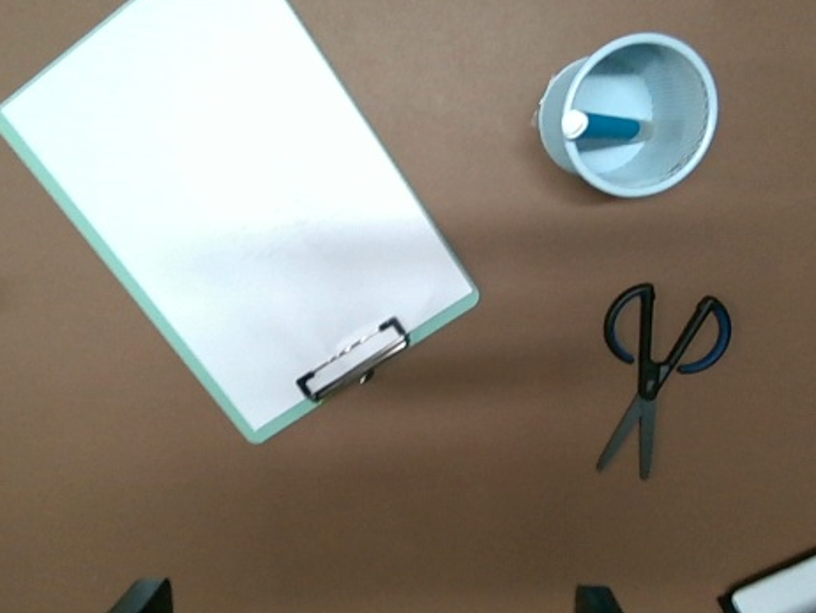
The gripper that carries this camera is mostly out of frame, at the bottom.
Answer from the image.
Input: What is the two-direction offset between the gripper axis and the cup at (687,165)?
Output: Go 6.6 inches right and 5.6 inches up.
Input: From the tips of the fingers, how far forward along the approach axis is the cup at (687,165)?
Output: The cup at (687,165): 9.9 inches.
